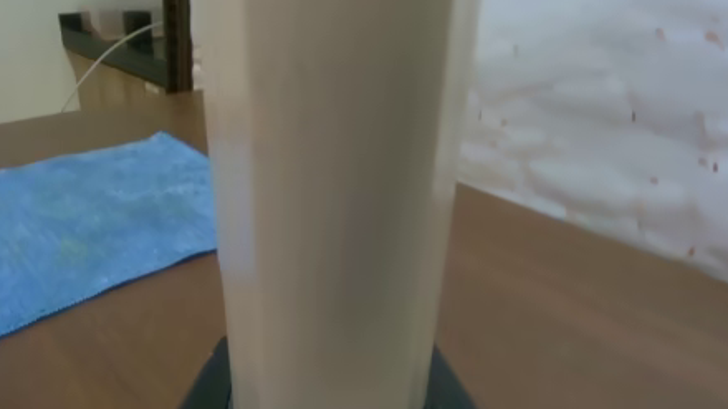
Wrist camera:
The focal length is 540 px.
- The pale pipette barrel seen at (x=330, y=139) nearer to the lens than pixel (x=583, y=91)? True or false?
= true
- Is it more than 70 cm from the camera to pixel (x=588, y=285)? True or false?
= false
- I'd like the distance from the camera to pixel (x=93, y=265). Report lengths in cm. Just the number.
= 42.0
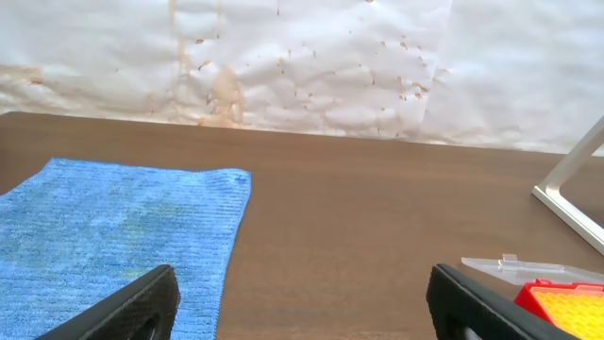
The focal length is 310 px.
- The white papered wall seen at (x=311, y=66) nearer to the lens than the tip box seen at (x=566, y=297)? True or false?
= false
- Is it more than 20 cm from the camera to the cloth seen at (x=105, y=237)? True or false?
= true
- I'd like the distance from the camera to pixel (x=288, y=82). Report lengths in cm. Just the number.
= 57.8
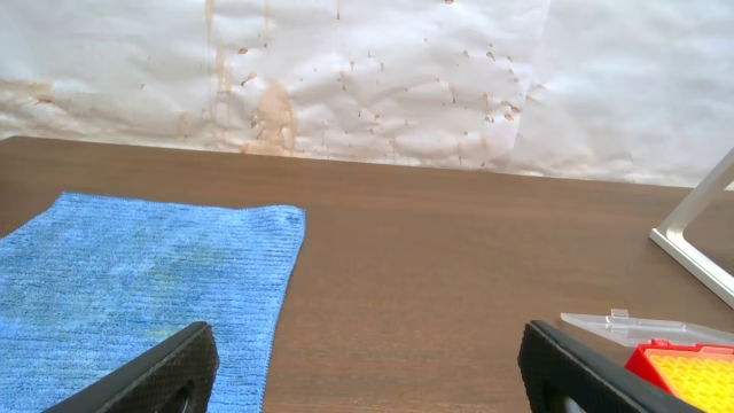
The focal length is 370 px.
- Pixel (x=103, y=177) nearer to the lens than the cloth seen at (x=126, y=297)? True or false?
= false
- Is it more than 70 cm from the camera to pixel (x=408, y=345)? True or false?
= false
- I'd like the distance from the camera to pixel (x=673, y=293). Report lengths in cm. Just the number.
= 39.1
